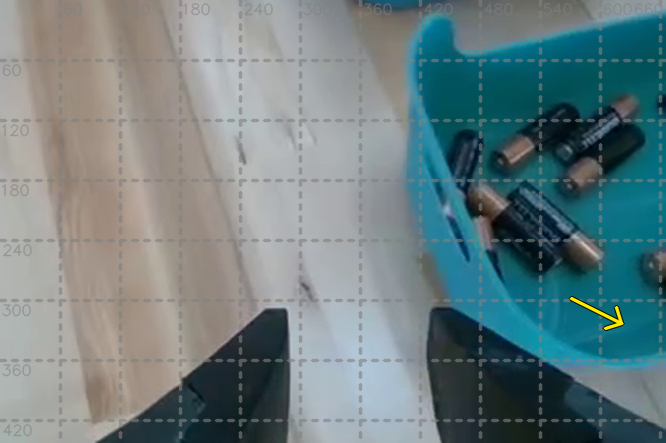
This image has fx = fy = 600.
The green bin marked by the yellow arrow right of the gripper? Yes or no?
Yes
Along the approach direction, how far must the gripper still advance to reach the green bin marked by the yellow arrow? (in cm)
Looks like 13.2 centimeters.
